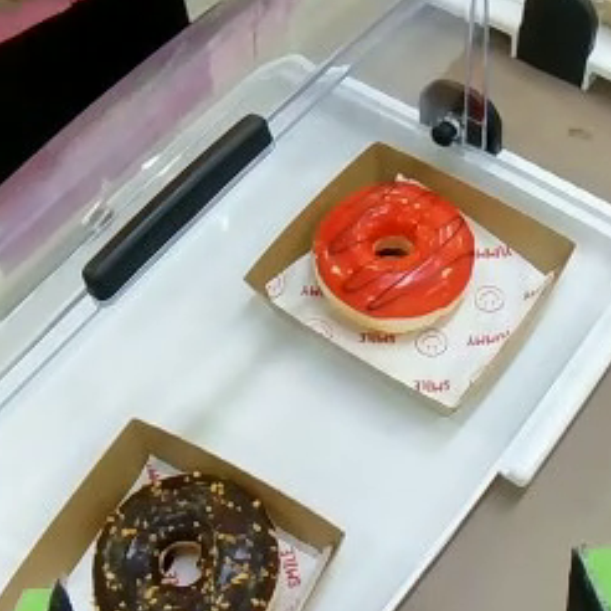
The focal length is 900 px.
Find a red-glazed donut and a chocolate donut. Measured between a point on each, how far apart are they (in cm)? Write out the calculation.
Red-glazed donut: at (391, 249), depth ≈ 51.2 cm
Chocolate donut: at (197, 510), depth ≈ 42.4 cm
Offset in the image plane ≈ 16.6 cm
Depth offset = 51.2 - 42.4 = 8.8 cm
Total distance = sqrt(offset in the image plane^2 + depth offset^2) = sqrt(16.6^2 + 8.8^2) = 18.8 cm
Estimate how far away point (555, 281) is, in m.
0.493
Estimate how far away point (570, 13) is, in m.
0.564
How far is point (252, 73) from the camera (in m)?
0.376
